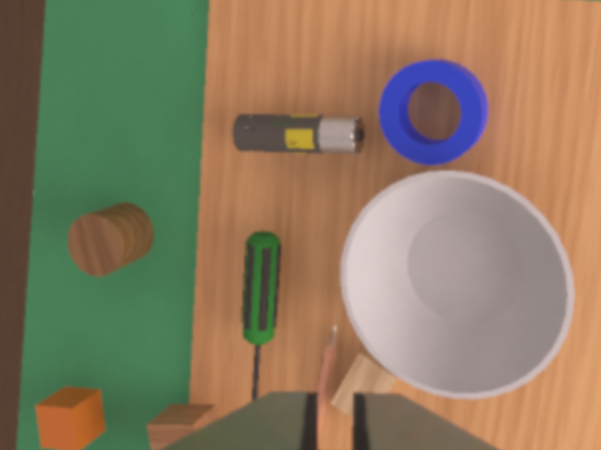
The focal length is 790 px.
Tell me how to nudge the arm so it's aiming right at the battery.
left by 2.1 centimetres and up by 2.5 centimetres
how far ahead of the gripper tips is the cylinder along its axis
31.0 centimetres
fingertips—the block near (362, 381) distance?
30.4 centimetres
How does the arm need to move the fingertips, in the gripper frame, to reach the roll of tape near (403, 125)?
right by 3.3 centimetres, up by 3.0 centimetres and forward by 26.8 centimetres
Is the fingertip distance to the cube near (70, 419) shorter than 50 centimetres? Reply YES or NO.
YES
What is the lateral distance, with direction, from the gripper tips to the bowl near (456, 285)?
right by 6.3 centimetres
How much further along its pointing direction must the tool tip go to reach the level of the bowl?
27.2 centimetres
